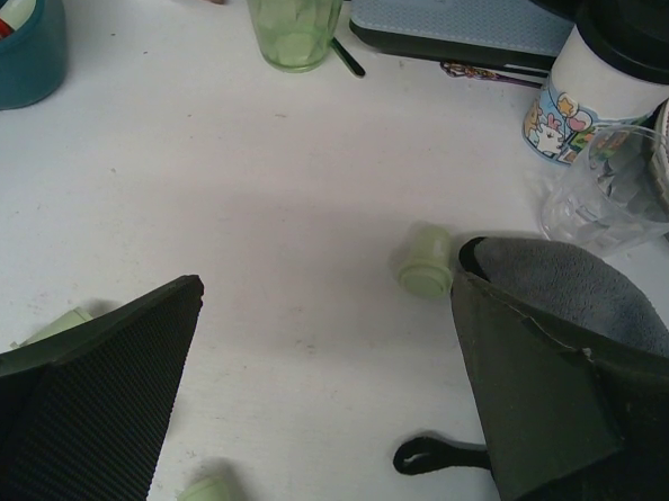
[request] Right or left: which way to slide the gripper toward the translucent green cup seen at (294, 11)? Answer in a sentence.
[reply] The lateral correction needed for the translucent green cup seen at (294, 11) is to the left.
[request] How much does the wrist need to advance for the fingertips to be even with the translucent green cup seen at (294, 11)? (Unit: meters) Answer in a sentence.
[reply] Along the gripper's pointing direction, the translucent green cup seen at (294, 11) lies ahead of the fingertips by 0.248 meters.
